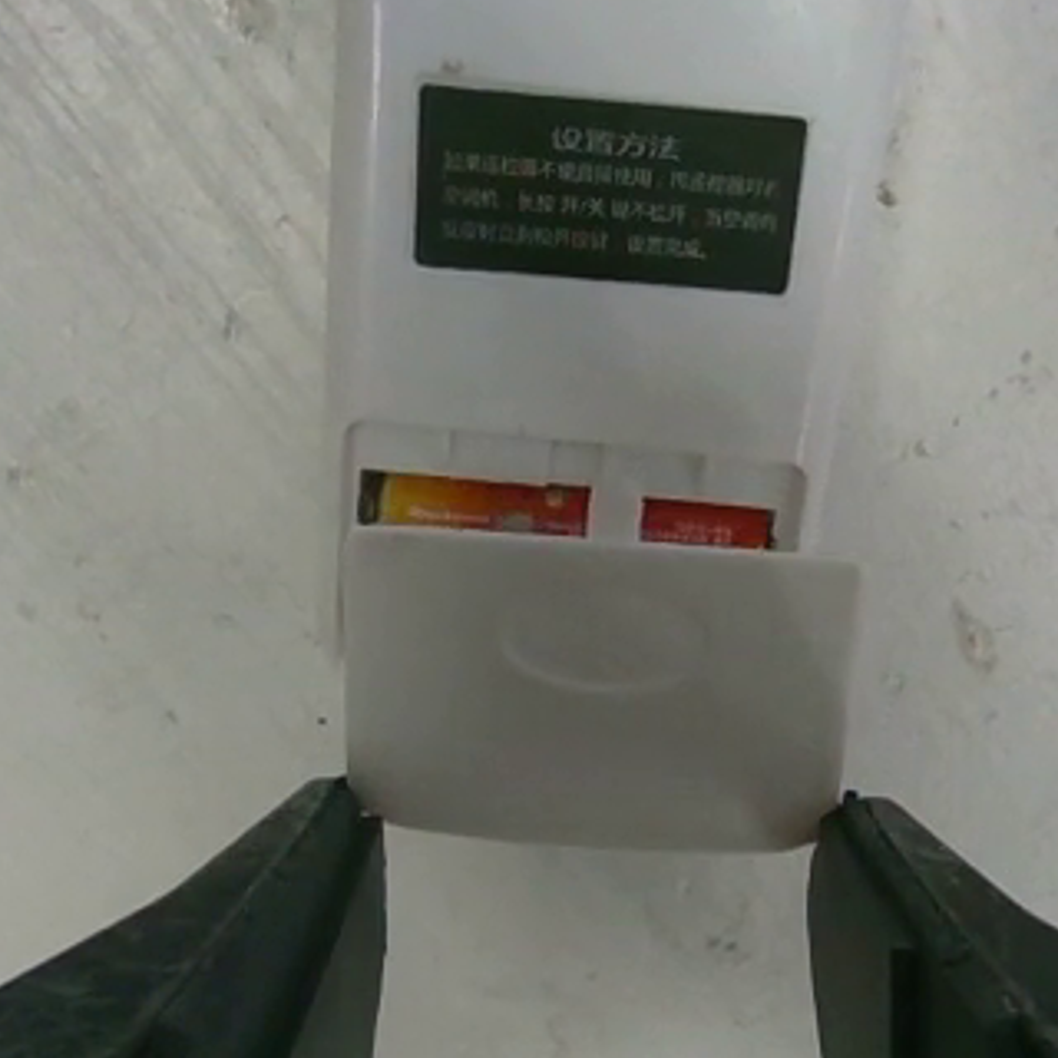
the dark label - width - 0.017 meters.
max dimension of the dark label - 0.036 meters.
